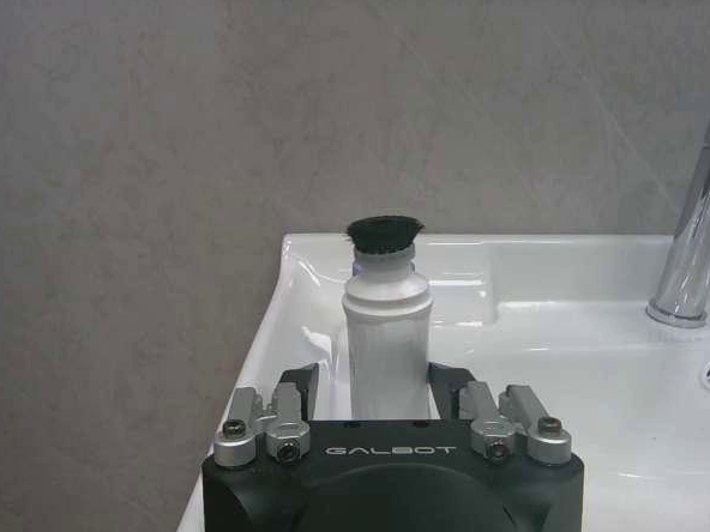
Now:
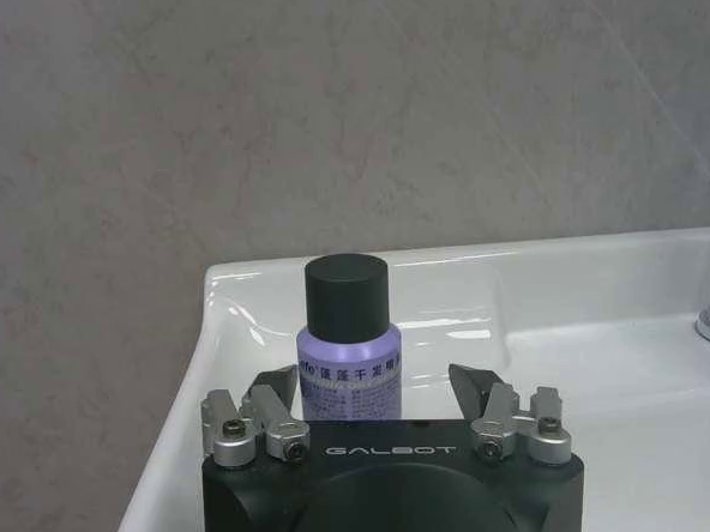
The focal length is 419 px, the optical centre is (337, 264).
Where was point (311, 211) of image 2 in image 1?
[358, 200]
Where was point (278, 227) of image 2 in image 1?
[336, 209]
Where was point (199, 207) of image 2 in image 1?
[287, 192]
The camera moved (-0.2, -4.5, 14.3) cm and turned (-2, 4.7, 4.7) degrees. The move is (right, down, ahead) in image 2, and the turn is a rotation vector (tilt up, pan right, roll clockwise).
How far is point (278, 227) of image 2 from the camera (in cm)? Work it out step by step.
Same point in image 1: (336, 209)
Lens distortion: small
With the camera's turn undone = (336, 209) rotated by (2, -4.7, -4.7) degrees = (296, 195)
Shift in y = 195 - 227 = -32 px
Pixels from centre = 195 - 264 = -69 px
Depth = (focal length * move down - pixels from centre * move ahead) / shift = (419 * (-4.5) - (-69) * 14.3) / (-32) = (-1885.5 - (-986.7)) / (-32) = -898.8 / (-32) = 28.1 cm
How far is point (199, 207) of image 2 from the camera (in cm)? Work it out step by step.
Same point in image 1: (287, 192)
Lens distortion: small
With the camera's turn undone = (287, 192) rotated by (2, -4.7, -4.7) degrees = (245, 182)
Shift in x = 245 - 199 = 46 px
Pixels from centre = 245 - 337 = -92 px
Depth = (focal length * move right - pixels from centre * move ahead) / shift = (419 * (-0.2) - (-92) * 14.3) / 46 = (-83.8 - (-1315.6)) / 46 = 1231.8 / 46 = 26.8 cm
